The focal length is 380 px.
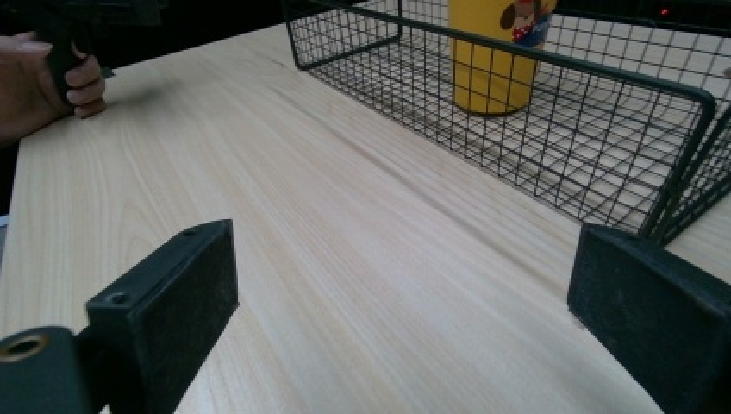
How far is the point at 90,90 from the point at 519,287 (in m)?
0.419

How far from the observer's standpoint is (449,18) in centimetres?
26.6

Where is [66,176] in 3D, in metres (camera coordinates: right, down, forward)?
(-0.230, -0.023, 0.287)

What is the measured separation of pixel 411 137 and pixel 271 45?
330 millimetres

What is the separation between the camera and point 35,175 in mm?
295

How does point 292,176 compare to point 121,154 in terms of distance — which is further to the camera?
point 121,154

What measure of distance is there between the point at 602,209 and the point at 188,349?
20.6cm

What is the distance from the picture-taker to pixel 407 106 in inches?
12.48

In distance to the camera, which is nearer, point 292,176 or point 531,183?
point 531,183

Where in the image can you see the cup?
(497, 56)

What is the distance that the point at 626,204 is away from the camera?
0.627 feet

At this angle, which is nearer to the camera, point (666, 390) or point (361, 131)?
point (666, 390)

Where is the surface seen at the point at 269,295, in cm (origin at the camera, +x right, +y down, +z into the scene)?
(-4.5, 4.2, 17.7)

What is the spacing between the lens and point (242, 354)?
0.509 feet

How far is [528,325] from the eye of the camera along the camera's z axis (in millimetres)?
152

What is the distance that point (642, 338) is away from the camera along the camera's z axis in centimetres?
7.4

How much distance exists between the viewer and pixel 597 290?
0.087 m

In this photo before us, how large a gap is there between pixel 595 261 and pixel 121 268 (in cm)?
22.0
